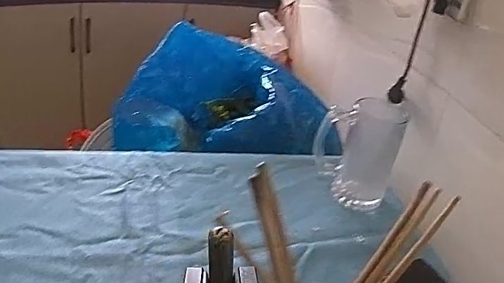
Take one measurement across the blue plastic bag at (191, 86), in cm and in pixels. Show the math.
Real span ~ 37.6 cm
Endpoints: (129, 85), (308, 89)
Apparent span = sqrt((308 - 129)**2 + (89 - 85)**2) = 179 px
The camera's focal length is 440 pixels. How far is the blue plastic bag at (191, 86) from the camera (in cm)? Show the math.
Distance from the camera = focal length * real span / apparent span = 440 * 37.6 / 179 = 92.4 cm
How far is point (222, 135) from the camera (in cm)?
74.6
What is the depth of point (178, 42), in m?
0.86
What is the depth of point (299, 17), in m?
1.32
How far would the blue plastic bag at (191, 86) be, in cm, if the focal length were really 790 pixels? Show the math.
Distance from the camera = focal length * real span / apparent span = 790 * 37.6 / 179 = 165.9 cm
